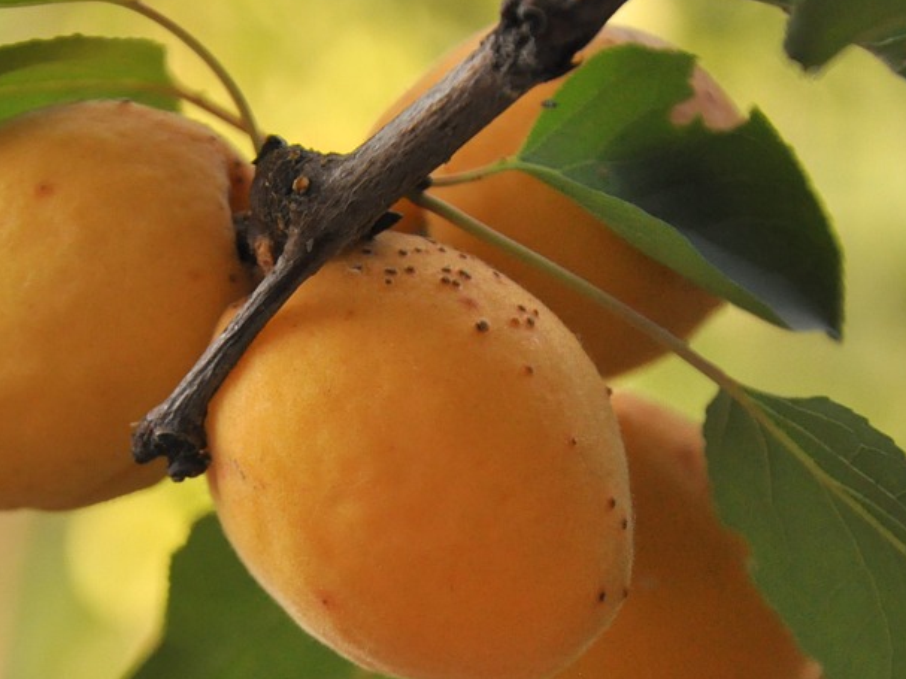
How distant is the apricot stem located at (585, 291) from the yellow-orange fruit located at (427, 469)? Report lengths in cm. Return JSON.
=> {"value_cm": 3.7}
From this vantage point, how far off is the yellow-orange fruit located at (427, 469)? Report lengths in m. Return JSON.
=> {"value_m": 0.238}
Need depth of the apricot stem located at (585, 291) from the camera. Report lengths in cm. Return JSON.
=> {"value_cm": 26.3}
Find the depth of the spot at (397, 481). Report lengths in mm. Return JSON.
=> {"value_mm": 238}
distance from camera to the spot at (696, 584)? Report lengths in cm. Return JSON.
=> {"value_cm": 28.4}
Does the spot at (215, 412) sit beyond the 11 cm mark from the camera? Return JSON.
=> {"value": true}
